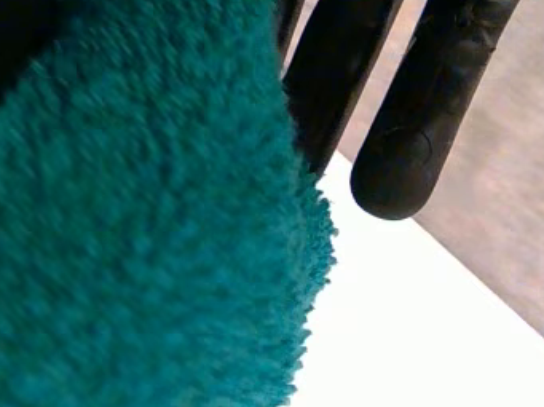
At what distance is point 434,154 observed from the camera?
0.130 meters

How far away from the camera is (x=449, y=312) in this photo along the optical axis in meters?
0.442

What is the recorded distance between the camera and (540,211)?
1.971 ft

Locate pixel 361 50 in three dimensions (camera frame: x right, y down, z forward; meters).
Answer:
(0.019, -0.033, 0.137)

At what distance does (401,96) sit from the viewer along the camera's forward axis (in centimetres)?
13.2

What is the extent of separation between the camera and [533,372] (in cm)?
46.4

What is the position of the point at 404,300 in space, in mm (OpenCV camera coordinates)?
(80, 60, 399)

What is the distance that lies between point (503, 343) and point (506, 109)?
0.242 metres

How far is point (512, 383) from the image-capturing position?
40.7 centimetres

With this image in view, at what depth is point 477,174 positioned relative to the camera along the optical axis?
2.056ft

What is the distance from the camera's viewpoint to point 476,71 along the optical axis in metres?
0.132

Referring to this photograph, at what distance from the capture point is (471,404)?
33.0cm

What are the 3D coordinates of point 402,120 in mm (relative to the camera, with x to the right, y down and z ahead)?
(26, -17, 130)
